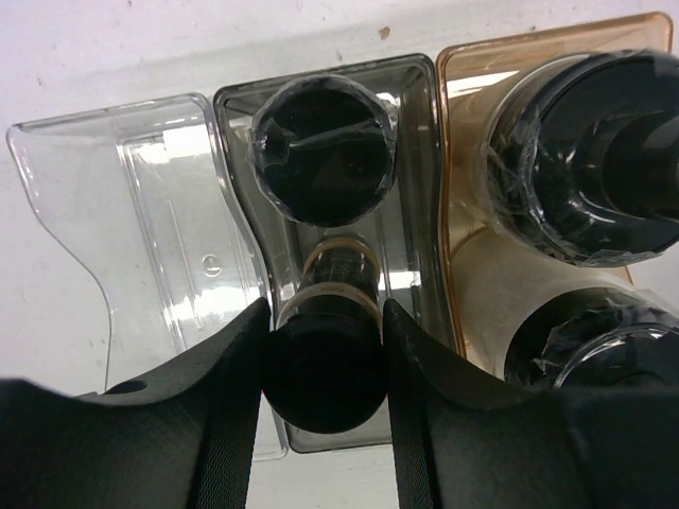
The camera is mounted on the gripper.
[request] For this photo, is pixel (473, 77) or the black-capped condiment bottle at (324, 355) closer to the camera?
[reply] the black-capped condiment bottle at (324, 355)
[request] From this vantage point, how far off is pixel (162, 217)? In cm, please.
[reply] approximately 22 centimetres
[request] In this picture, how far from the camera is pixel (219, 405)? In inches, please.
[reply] approximately 3 inches
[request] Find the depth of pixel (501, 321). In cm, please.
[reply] approximately 15 centimetres
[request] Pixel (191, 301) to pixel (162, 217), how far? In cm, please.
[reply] approximately 5 centimetres
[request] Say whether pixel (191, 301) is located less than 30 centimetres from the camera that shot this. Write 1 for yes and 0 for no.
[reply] 1
